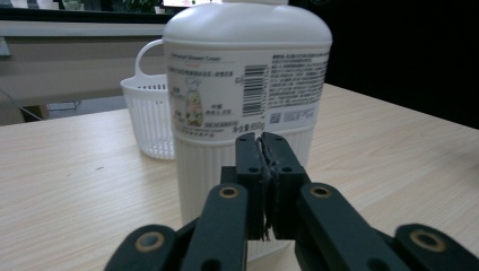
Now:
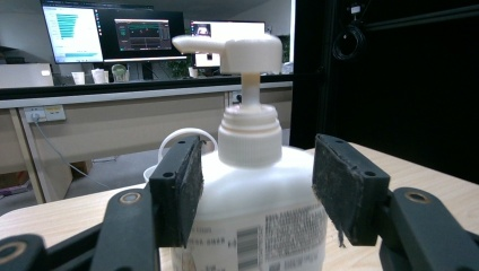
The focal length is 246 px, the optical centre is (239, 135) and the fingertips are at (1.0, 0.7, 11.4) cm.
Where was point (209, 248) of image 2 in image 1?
[217, 82]
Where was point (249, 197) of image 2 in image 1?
[257, 28]
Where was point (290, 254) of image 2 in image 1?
[290, 106]
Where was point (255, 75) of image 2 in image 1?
out of view
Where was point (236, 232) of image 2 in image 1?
[244, 67]
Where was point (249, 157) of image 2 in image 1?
out of view
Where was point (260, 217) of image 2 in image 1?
[268, 55]
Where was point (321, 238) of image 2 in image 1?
[318, 94]
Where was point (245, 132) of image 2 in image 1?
out of view
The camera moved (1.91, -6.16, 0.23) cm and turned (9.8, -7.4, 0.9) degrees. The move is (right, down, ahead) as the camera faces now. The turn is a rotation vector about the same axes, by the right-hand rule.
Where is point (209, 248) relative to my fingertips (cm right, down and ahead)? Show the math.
Match in image 1: (217, 82)
Lens distortion: small
Without the rotation = (217, 82) rotated by (-9.8, 7.4, -0.9) degrees = (249, 125)
Disparity in y = 125 - 248 = -123 px
Pixels from centre = 125 - 135 = -10 px
Depth = (focal length × move down - pixels from centre × move ahead) / disparity = (246 × (-6.16) - (-10) × 0.23) / (-123) = (-1515.36 - (-2.3)) / (-123) = -1513.06 / (-123) = 12.3 cm
Right of the camera = (x - centre x) × depth / focal length = (209 - 239) × 12.3 / 246 = -1.5 cm
Down from the camera = (y - centre y) × depth / focal length = (248 - 135) × 12.3 / 246 = 5.7 cm
Offset = (right, down, depth) - fingertips = (-1.5, 5.7, 12.3) - (1.0, 0.7, 11.4) = (-2.5, 5.0, 0.9) cm
Would closing now pinch that exact spot? no
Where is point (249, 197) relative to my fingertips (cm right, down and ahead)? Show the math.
Match in image 1: (257, 28)
Lens distortion: small
Without the rotation = (257, 28) rotated by (-9.8, 7.4, -0.9) degrees = (286, 73)
Disparity in y = 73 - 197 = -124 px
Pixels from centre = 73 - 135 = -62 px
Depth = (focal length × move down - pixels from centre × move ahead) / disparity = (246 × (-6.16) - (-62) × 0.23) / (-124) = (-1515.36 - (-14.26)) / (-124) = -1501.1 / (-124) = 12.1 cm
Right of the camera = (x - centre x) × depth / focal length = (249 - 239) × 12.1 / 246 = 0.5 cm
Down from the camera = (y - centre y) × depth / focal length = (197 - 135) × 12.1 / 246 = 3.0 cm
Offset = (right, down, depth) - fingertips = (0.5, 3.0, 12.1) - (1.0, 0.7, 11.4) = (-0.5, 2.3, 0.7) cm
Would closing now pinch that exact spot? no
